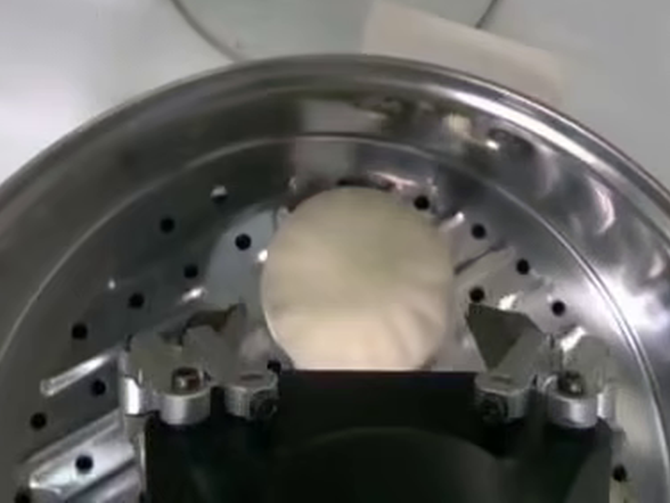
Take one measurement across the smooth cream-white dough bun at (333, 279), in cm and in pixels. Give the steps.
Physical size ≈ 7.6 cm
Opposite edges: (261, 279), (455, 279)
Apparent size = 455 − 261 = 194 px
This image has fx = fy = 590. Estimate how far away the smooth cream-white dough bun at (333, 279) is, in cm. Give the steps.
Depth = focal length × physical size ÷ apparent size = 590 × 7.6 ÷ 194 = 23.1 cm
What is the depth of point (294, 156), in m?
0.252
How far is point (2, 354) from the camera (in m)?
0.228
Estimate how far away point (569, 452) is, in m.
0.136
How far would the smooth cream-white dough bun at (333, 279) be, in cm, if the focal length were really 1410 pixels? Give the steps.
Depth = focal length × physical size ÷ apparent size = 1410 × 7.6 ÷ 194 = 55.2 cm
